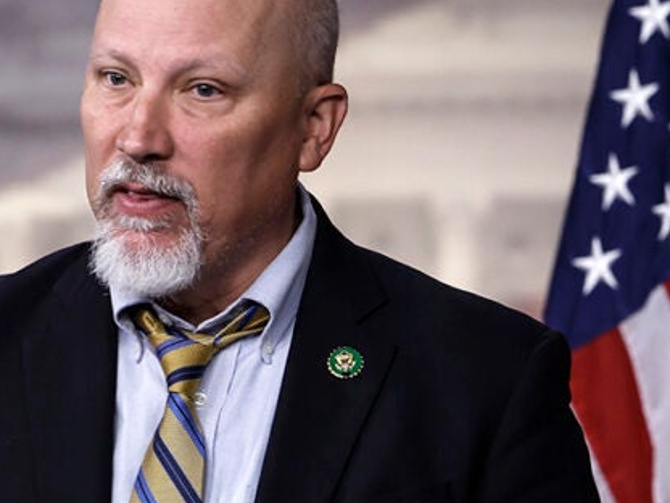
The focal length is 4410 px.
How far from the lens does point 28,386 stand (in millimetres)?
4926

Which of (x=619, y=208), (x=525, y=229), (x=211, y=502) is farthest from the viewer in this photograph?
(x=525, y=229)

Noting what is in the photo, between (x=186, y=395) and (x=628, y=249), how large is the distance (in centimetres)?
317

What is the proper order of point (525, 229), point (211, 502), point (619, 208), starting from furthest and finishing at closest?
1. point (525, 229)
2. point (619, 208)
3. point (211, 502)

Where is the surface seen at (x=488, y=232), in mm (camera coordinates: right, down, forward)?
(335, -40, 9639)

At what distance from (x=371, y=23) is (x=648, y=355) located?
213 centimetres

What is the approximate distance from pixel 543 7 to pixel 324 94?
14.8ft

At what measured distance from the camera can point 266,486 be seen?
15.3 ft

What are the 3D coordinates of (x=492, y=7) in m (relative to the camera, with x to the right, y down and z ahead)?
(0.34, -0.54, 9.71)

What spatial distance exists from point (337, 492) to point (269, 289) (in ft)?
1.29

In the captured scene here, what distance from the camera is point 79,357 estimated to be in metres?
4.95

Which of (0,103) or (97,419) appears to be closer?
(97,419)

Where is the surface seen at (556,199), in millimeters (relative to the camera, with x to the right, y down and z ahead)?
(478, -113, 9559)

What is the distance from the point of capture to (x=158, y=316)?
197 inches

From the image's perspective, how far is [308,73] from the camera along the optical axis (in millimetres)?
5107

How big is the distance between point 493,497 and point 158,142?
0.56 metres

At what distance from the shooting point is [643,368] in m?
7.85

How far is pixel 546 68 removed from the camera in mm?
9616

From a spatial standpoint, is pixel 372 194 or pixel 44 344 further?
pixel 372 194

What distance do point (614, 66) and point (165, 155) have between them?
3.32m

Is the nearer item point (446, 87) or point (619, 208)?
point (619, 208)

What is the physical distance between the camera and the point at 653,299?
310 inches

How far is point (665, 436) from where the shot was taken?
7772 mm
